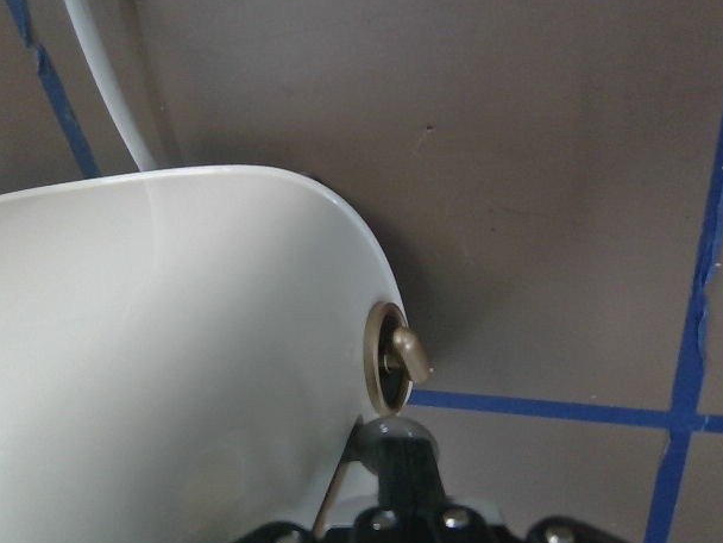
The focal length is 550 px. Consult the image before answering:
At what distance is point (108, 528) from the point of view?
10.9cm

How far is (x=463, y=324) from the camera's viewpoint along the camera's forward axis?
22.9 centimetres

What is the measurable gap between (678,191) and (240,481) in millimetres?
157

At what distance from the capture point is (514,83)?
0.17m

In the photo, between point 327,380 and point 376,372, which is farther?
point 376,372

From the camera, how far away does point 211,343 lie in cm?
13.6

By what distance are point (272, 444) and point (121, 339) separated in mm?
45

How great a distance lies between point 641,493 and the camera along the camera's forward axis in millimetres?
252

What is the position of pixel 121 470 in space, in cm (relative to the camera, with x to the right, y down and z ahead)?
(-5.0, 4.1, 11.4)

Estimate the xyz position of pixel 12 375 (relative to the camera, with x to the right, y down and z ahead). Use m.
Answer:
(-0.080, 0.024, 0.127)

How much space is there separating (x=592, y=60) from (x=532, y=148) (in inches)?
1.25

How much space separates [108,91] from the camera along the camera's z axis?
20.9 centimetres

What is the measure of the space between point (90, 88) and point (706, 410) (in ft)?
0.91

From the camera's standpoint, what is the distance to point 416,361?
0.19m

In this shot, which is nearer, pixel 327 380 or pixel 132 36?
pixel 327 380

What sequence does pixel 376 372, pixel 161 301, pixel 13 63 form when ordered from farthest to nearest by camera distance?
pixel 13 63
pixel 376 372
pixel 161 301

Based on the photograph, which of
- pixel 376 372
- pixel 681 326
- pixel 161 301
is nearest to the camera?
pixel 161 301

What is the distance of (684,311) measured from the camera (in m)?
0.20

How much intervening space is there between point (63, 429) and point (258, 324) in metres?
0.05

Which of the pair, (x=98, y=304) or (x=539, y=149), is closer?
(x=98, y=304)

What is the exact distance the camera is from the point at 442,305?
0.23 m

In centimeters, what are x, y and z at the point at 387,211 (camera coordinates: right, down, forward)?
(1.0, -2.3, 21.0)

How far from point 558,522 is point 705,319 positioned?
5.02 inches
